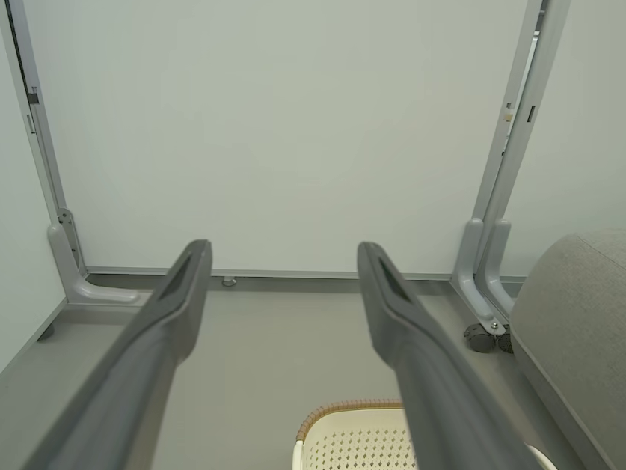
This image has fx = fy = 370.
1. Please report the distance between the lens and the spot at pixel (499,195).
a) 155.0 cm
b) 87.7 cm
b
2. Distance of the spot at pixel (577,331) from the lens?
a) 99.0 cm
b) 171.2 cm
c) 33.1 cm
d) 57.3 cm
d
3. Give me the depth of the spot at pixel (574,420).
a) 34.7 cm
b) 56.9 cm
b
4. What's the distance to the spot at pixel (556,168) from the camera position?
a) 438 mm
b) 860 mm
b
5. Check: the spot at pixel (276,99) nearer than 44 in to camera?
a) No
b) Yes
b
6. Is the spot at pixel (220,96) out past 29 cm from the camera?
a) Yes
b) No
a
